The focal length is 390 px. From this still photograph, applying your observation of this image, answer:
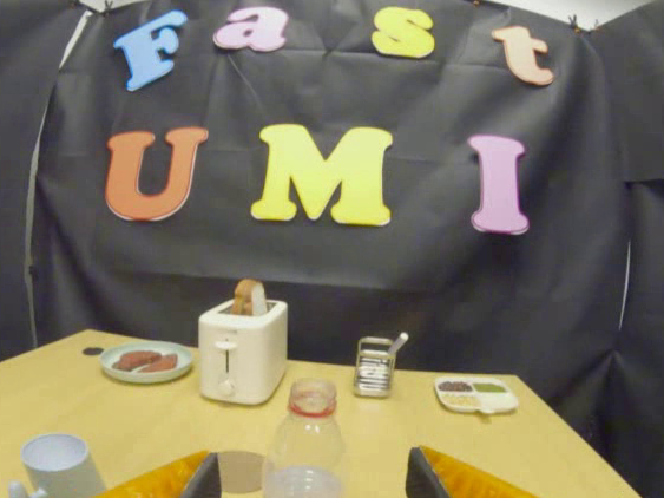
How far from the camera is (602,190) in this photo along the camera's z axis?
35.50 inches

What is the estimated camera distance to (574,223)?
0.90 meters

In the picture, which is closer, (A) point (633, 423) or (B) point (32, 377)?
(B) point (32, 377)

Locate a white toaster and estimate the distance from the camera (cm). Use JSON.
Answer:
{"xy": [243, 348], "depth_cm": 57.0}

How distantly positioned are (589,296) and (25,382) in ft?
4.35

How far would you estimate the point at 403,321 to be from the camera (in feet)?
2.95

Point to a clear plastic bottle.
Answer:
(303, 482)

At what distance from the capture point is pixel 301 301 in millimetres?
911

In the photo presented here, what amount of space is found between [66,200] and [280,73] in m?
0.78

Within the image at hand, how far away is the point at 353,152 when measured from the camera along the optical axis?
969 mm

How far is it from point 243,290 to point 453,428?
452 mm

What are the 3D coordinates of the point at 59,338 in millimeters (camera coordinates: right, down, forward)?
(-862, 286, 973)

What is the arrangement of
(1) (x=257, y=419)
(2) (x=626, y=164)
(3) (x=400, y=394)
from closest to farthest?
1. (1) (x=257, y=419)
2. (3) (x=400, y=394)
3. (2) (x=626, y=164)

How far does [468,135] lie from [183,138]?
2.563 feet

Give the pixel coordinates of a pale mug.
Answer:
(60,472)

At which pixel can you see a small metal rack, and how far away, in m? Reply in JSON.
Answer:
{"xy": [376, 366], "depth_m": 0.652}

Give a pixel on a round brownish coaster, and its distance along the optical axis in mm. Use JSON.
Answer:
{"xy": [242, 471], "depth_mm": 379}

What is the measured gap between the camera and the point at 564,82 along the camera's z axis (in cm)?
93.8

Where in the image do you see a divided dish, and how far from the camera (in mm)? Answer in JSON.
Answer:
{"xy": [477, 394], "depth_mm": 617}

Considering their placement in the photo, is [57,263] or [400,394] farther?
[57,263]

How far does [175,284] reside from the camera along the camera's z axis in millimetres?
946

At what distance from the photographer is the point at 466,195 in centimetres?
91.6

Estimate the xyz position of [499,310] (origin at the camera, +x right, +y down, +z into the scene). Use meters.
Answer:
(0.420, 0.163, 0.892)
